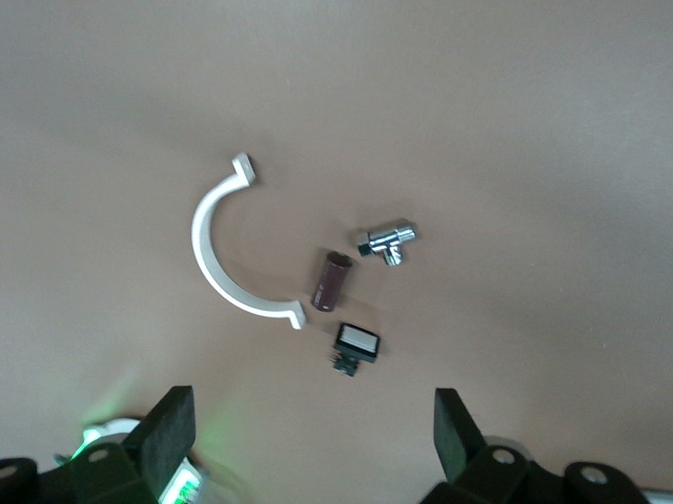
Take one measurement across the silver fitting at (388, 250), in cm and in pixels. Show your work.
Physical span ≈ 4.0 cm
Endpoints: (384, 228), (392, 265)
Span in pixels = √((392 − 384)² + (265 − 228)²) = 38 px
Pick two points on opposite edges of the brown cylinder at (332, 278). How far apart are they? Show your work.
Physical span ≈ 6.6 cm
Endpoints: (321, 311), (341, 255)
Span in pixels = √((341 − 321)² + (311 − 255)²) = 59 px
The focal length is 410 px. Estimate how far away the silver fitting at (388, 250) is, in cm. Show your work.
Distance = focal length × physical span ÷ span in pixels = 410 × 4.0 ÷ 38 = 43.2 cm
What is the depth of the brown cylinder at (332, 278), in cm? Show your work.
Distance = focal length × physical span ÷ span in pixels = 410 × 6.6 ÷ 59 = 45.9 cm
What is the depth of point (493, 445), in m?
0.12
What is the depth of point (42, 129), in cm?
43.9
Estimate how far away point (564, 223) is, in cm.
39.2
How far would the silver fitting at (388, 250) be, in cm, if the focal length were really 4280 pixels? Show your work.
Distance = focal length × physical span ÷ span in pixels = 4280 × 4.0 ÷ 38 = 450.5 cm
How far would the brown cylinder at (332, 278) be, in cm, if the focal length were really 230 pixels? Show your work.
Distance = focal length × physical span ÷ span in pixels = 230 × 6.6 ÷ 59 = 25.7 cm
